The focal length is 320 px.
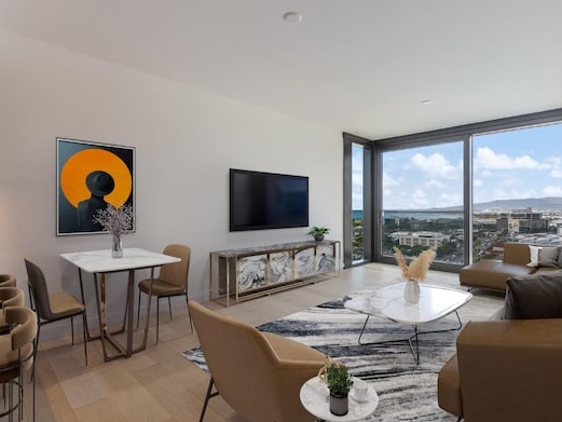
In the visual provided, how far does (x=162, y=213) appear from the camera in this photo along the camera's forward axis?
12.9 ft

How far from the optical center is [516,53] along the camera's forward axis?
3066 millimetres

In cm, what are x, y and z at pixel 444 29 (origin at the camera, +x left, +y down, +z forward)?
(-141, -155, 269)

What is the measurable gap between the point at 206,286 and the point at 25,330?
2942mm

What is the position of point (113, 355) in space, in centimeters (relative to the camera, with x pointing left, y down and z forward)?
(141, 123, 283)

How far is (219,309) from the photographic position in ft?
13.1

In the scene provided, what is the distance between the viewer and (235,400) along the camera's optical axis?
168cm

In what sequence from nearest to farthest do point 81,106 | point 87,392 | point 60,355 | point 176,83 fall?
point 87,392, point 60,355, point 81,106, point 176,83

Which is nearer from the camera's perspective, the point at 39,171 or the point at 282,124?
the point at 39,171

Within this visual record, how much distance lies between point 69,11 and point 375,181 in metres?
5.94

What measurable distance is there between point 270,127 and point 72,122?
265 cm

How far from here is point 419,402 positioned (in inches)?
80.5

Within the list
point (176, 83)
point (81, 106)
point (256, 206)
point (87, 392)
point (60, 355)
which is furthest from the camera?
point (256, 206)

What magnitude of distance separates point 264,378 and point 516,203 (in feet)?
18.5

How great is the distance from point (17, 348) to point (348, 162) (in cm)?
589

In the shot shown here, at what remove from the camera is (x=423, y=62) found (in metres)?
3.29

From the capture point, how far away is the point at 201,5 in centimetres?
250

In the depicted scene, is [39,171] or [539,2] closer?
[539,2]

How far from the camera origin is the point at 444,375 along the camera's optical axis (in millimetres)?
1657

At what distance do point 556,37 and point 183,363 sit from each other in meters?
4.28

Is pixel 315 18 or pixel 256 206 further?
pixel 256 206

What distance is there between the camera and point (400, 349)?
279 centimetres

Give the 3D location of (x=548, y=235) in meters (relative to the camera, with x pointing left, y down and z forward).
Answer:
(-4.30, 0.40, 4.97)
